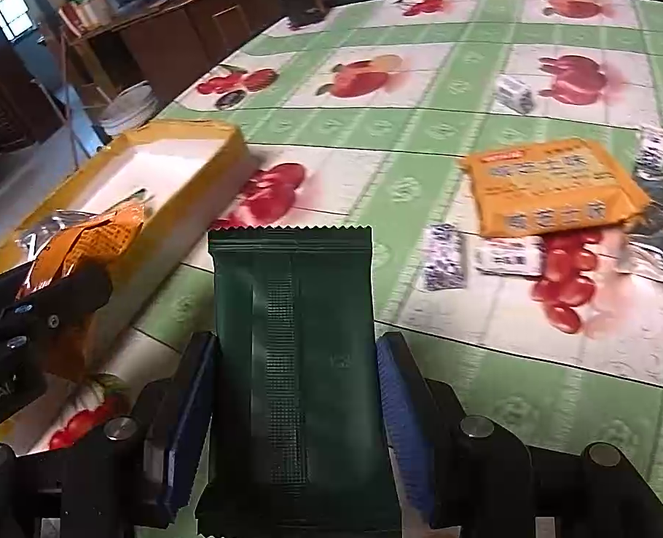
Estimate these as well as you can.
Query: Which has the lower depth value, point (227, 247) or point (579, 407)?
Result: point (227, 247)
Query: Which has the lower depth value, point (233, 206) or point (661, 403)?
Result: point (661, 403)
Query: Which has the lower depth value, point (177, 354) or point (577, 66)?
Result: point (177, 354)
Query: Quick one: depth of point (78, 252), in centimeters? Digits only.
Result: 17.1
